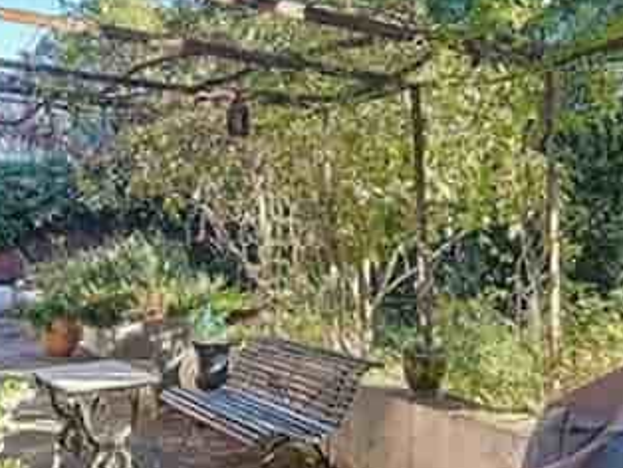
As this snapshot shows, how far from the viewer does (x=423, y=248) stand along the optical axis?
6308 mm

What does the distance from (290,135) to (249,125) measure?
48 cm

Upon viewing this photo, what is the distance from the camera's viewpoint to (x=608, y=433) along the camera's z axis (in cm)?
344

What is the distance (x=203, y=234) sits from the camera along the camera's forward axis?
1271 centimetres

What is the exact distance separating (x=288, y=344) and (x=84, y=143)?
28.2 feet

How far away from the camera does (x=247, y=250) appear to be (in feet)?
36.5

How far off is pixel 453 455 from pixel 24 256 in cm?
1328

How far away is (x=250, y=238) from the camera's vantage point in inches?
418

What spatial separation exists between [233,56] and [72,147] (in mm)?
9327

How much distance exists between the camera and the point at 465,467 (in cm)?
530

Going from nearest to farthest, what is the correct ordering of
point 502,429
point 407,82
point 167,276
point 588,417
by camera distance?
point 588,417 < point 502,429 < point 407,82 < point 167,276

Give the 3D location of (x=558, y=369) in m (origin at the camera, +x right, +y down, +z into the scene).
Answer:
(1.29, 0.71, 5.30)

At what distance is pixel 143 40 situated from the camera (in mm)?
6114

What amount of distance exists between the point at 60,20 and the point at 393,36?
191cm

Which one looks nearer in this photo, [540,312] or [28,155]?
[540,312]

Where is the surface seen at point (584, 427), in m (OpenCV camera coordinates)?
(0.99, 0.71, 3.70)

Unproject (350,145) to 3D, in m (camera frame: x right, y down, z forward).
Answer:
(0.30, -0.67, 7.84)

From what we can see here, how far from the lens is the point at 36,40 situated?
43.9 feet

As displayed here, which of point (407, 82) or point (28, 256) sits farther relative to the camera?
point (28, 256)

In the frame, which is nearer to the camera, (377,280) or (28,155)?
(377,280)

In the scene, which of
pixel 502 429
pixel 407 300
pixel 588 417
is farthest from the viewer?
pixel 407 300

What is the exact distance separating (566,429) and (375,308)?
466cm

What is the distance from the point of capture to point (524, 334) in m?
6.44
